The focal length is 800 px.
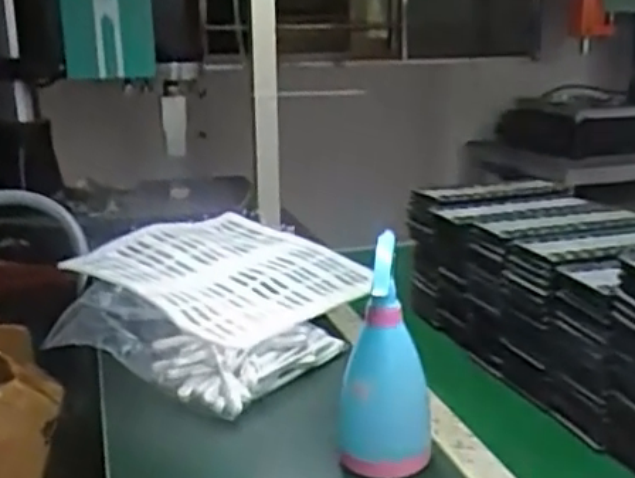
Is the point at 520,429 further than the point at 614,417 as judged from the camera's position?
Yes

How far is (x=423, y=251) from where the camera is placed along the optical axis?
1017 millimetres

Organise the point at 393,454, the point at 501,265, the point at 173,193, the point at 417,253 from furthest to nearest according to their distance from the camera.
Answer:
the point at 173,193 > the point at 417,253 > the point at 501,265 > the point at 393,454

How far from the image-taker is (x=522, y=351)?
81.4 centimetres

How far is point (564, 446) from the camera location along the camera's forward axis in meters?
0.765

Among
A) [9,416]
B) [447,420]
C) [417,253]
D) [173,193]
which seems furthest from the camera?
[173,193]

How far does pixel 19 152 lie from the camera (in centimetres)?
157.3

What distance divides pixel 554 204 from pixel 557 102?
4.867 feet

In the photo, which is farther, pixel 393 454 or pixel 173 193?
pixel 173 193

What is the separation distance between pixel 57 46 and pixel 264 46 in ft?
1.523

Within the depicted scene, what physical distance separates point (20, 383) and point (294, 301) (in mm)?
408

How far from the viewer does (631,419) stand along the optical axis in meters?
0.679

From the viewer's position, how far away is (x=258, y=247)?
41.01 inches

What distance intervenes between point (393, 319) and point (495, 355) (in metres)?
0.247

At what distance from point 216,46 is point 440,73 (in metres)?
0.629

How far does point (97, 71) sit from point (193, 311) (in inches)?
31.26

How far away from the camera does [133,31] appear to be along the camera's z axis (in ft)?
5.100

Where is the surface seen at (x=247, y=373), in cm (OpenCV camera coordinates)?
(-7.2, 13.9, 82.2)

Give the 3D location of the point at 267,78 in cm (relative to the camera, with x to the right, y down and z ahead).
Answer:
(-8.3, -26.5, 132.6)

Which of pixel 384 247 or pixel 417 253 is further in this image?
pixel 417 253

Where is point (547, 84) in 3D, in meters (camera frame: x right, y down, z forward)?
(0.710, -0.476, 2.441)

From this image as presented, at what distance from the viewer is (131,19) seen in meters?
1.552

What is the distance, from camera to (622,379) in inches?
26.89
